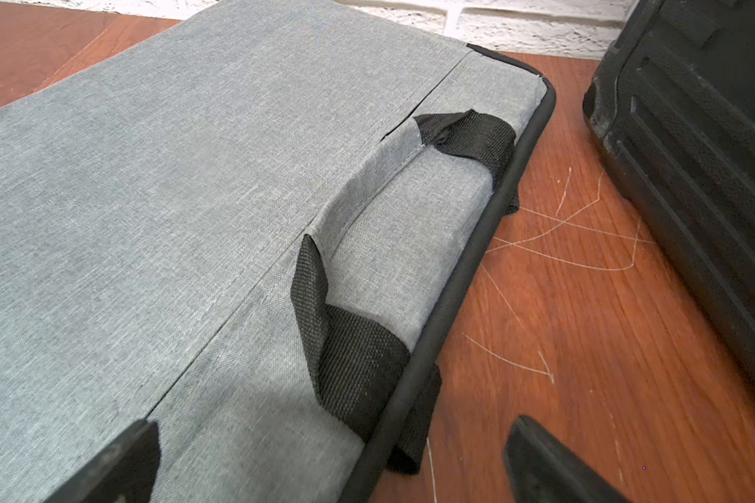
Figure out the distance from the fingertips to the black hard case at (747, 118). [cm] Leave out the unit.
21.8
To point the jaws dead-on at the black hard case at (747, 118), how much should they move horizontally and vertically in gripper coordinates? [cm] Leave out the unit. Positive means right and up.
18.1, 6.3
